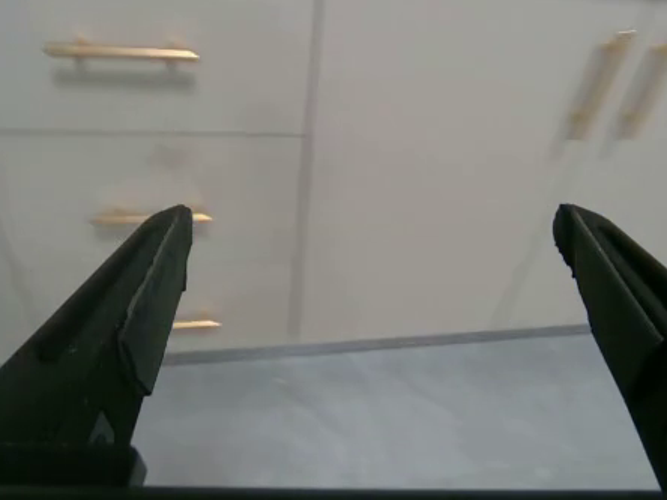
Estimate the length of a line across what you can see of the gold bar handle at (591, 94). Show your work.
Physical size ≈ 14.9 cm
Opposite edges: (572, 136), (621, 32)
Apparent size = √((621 - 572)² + (136 - 32)²) = 115 px
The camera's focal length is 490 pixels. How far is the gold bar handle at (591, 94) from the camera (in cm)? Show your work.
Depth = focal length × physical size / apparent size = 490 × 14.9 / 115 = 63.5 cm
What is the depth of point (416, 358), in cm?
104.6
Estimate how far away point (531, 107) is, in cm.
65.5
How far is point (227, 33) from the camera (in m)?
0.516
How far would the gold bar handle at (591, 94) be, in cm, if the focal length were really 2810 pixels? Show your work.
Depth = focal length × physical size / apparent size = 2810 × 14.9 / 115 = 364.1 cm
